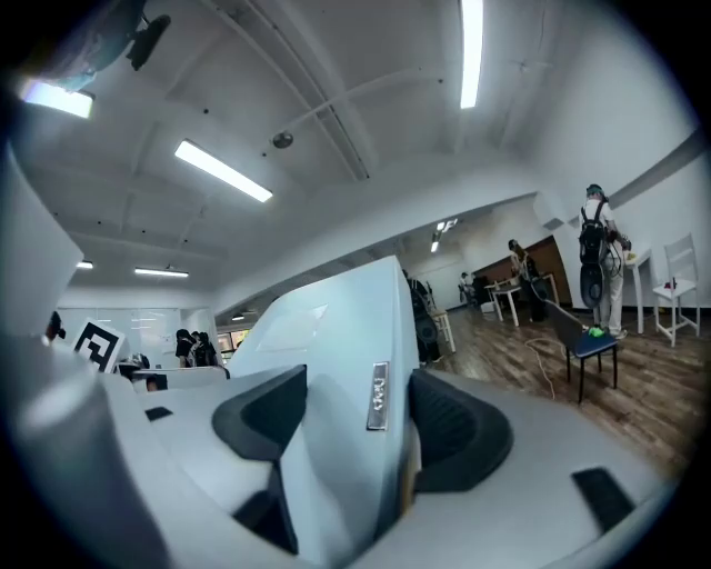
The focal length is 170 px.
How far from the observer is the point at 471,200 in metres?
2.258

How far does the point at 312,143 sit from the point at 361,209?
138.2 centimetres

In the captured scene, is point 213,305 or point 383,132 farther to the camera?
point 213,305

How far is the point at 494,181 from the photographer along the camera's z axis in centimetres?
211.5

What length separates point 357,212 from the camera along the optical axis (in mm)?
2946

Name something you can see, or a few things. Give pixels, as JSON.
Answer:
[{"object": "silver tag", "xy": [380, 397]}]

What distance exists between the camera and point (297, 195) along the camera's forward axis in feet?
10.207

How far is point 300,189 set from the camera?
9.800 feet

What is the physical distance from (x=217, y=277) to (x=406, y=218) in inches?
224.44

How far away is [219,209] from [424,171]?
160.55 inches

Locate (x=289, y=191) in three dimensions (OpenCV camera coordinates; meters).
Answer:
(-1.361, -1.877, 2.954)

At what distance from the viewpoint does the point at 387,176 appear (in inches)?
109.65

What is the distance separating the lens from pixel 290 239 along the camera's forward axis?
11.246ft

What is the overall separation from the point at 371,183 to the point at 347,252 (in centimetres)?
141.8

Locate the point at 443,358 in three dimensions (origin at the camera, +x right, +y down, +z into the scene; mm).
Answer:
(1531, 1294, 2647)

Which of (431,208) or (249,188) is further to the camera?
(431,208)

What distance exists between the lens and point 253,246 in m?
3.832
